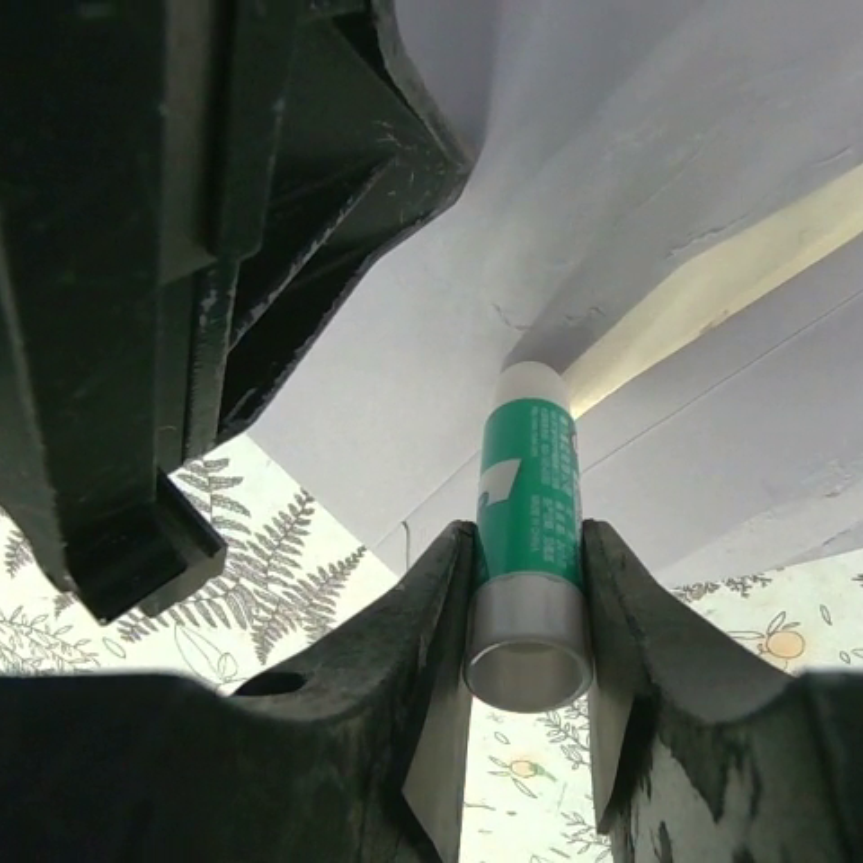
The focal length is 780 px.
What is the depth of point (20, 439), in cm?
6.2
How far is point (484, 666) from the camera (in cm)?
11.6
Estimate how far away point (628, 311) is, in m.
0.170
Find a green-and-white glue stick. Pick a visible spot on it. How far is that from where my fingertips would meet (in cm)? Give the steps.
Where the fingertips would meet: at (528, 536), depth ≈ 14.9 cm
Green-and-white glue stick: at (529, 475), depth ≈ 13.9 cm
Forward = object depth - fingertip depth = 13.9 - 14.9 = -1.0 cm
Right of the fingertips ≈ 0.0 cm
Down from the fingertips ≈ -1.2 cm
Distance = √(forward² + right² + down²) = √((-1.0)² + 0.0² + (-1.2)²) = 1.6 cm
